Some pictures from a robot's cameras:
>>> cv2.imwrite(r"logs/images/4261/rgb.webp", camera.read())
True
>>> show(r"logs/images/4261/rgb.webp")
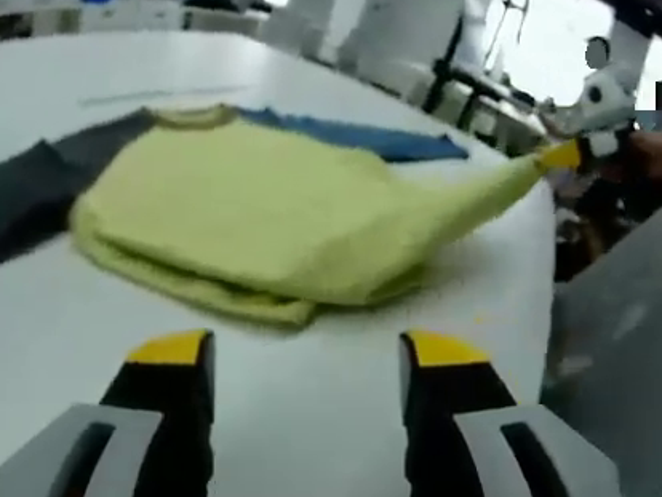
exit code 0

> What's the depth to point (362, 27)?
Around 4123mm.
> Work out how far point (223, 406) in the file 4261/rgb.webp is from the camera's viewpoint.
Around 148mm.
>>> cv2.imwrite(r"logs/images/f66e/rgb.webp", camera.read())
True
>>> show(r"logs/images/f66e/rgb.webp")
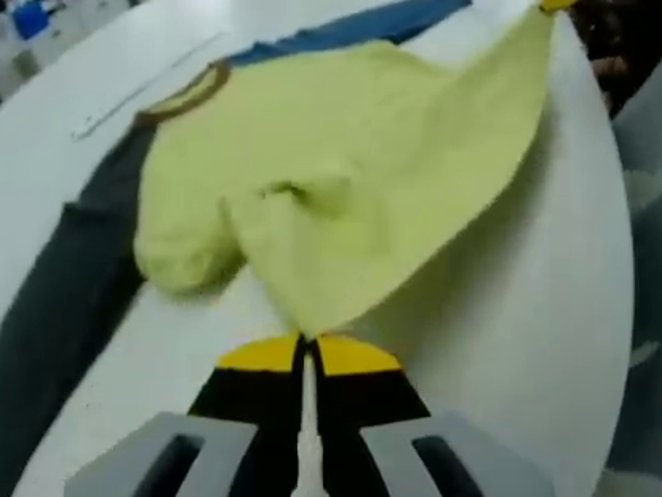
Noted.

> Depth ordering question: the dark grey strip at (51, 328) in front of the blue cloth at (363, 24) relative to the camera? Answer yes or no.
Yes.
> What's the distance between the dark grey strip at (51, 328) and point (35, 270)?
Around 71mm.
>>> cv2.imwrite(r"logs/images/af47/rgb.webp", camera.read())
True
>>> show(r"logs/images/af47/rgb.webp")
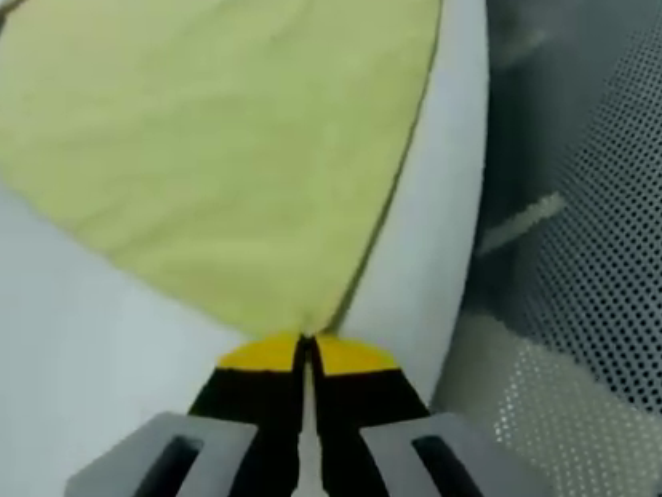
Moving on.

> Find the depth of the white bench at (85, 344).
Around 124mm.
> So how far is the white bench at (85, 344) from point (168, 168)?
Around 94mm.
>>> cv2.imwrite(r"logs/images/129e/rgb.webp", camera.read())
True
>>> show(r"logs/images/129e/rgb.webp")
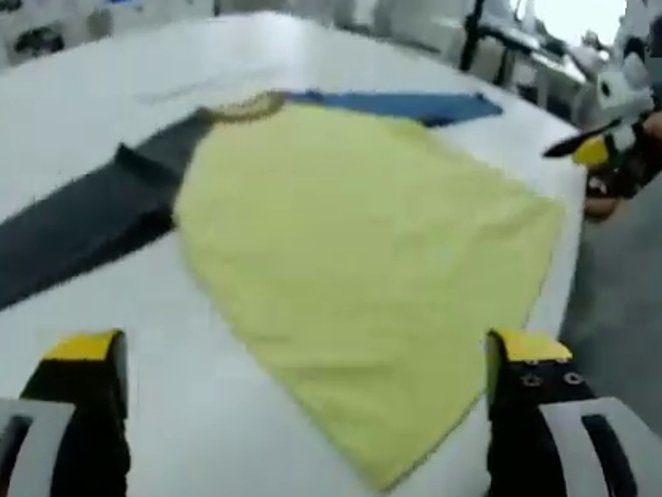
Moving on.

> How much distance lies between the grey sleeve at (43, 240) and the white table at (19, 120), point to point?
Around 333mm.
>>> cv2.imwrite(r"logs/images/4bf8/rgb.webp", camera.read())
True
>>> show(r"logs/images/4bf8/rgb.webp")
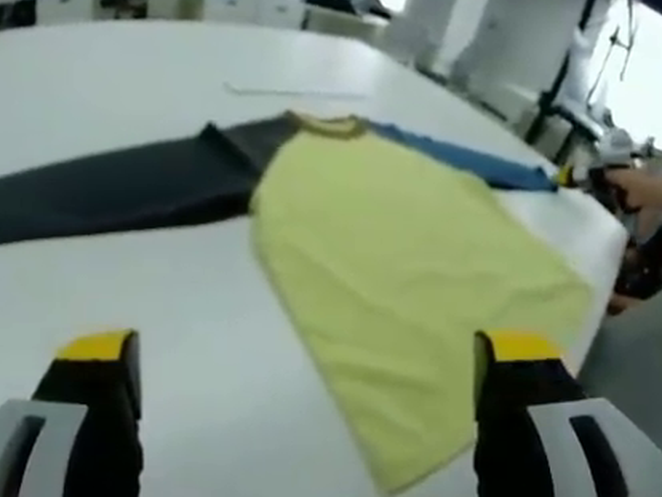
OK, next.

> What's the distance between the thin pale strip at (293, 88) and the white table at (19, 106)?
Around 454mm.
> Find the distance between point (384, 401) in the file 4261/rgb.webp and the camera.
Around 177mm.
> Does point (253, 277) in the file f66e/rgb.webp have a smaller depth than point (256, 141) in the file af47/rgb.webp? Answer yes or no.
No.
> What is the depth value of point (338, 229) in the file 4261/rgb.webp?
Around 262mm.
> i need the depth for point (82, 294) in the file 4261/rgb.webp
Around 161mm.
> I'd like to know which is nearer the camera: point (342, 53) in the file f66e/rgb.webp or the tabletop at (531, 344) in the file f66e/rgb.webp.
The tabletop at (531, 344) in the file f66e/rgb.webp.
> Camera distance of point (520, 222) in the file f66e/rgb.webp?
Around 206mm.
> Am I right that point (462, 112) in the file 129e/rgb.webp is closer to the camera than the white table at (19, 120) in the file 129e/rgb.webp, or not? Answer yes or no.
No.
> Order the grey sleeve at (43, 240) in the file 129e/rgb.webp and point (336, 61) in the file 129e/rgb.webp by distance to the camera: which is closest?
The grey sleeve at (43, 240) in the file 129e/rgb.webp.
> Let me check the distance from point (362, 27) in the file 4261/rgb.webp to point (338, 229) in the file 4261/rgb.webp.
Around 4988mm.
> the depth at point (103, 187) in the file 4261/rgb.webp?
Around 224mm.
